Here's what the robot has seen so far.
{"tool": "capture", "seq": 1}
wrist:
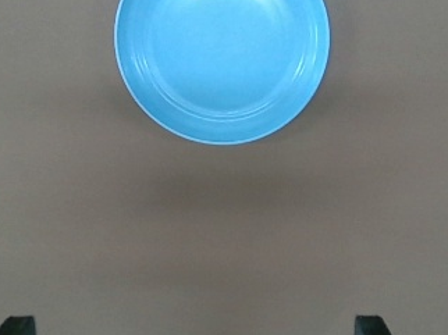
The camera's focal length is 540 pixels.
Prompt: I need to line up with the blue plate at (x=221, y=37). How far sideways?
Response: right: 0.1 centimeters

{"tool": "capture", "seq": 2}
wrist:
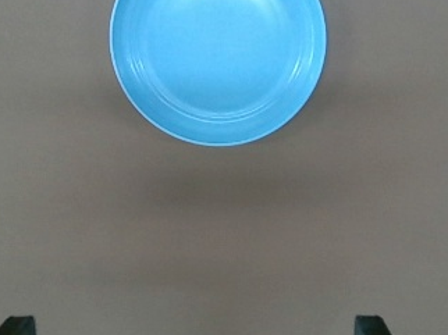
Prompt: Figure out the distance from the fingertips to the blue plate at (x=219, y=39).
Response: 37.4 centimeters

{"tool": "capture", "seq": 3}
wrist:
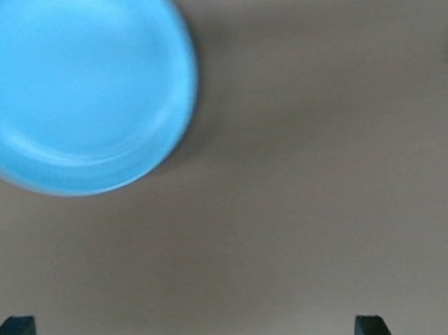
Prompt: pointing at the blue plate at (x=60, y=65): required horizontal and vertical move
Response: left: 12.4 centimeters, up: 8.5 centimeters

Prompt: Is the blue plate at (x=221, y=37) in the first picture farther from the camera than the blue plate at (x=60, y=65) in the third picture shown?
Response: yes

